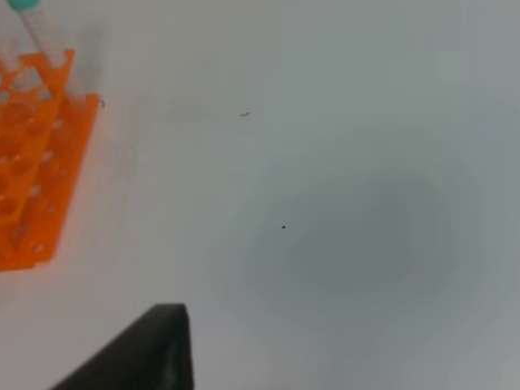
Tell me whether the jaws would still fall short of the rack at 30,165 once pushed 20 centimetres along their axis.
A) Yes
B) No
A) Yes
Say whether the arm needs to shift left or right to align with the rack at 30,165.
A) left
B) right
A) left
